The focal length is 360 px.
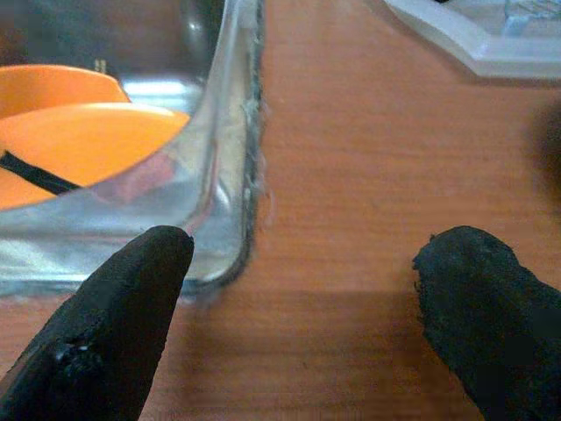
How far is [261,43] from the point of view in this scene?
0.845ft

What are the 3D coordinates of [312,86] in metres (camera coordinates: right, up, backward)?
(0.020, 0.073, -0.214)

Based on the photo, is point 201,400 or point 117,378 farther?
point 201,400

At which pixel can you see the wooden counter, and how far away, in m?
(368,158), 0.164 m

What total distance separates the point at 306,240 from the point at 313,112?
8.8cm

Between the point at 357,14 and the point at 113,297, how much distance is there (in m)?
0.325

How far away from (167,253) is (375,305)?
0.070 metres

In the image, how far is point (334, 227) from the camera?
0.136 m

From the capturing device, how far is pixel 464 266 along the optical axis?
0.264 ft

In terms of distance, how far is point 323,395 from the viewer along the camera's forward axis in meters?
0.101

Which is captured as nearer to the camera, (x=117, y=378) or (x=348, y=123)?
(x=117, y=378)

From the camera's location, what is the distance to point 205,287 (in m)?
0.118

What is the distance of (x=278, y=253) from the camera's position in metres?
0.128

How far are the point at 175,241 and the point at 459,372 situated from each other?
7.5 cm

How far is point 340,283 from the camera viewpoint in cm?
12.1

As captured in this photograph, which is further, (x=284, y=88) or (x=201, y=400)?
(x=284, y=88)

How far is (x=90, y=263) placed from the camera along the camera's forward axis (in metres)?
0.122

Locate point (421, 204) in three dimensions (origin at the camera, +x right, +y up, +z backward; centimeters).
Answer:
(5.8, 0.1, -14.6)
